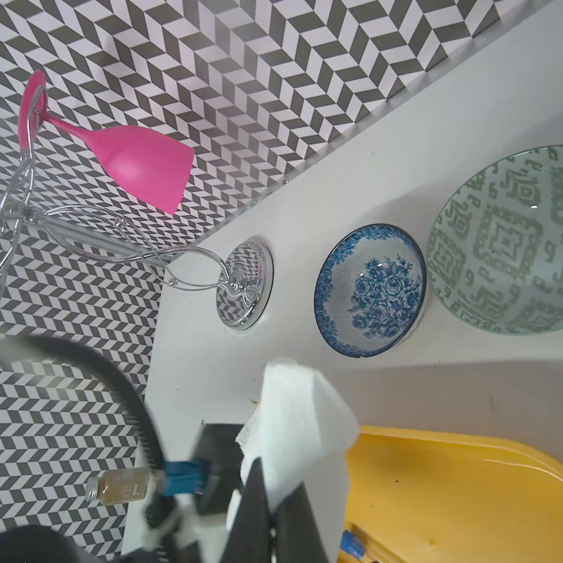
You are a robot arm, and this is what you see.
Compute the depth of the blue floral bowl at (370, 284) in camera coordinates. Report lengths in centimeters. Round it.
33 centimeters.
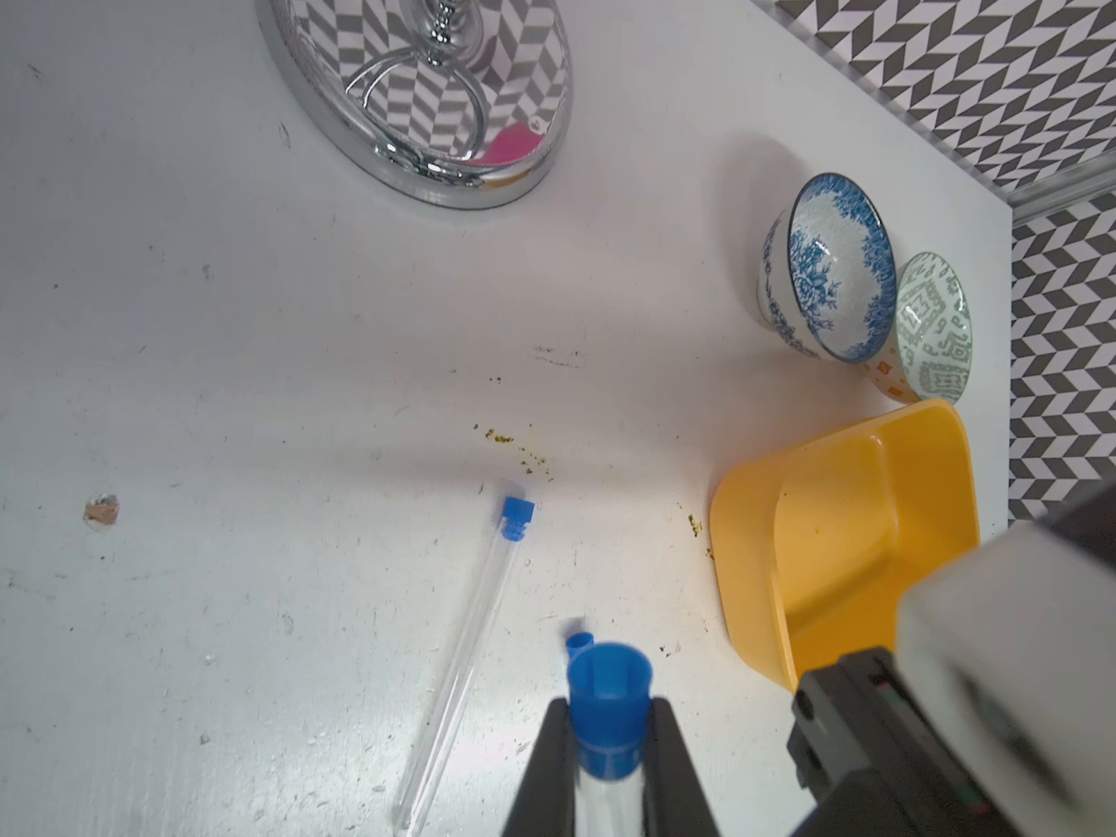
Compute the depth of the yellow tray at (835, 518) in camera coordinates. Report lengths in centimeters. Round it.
41 centimeters.
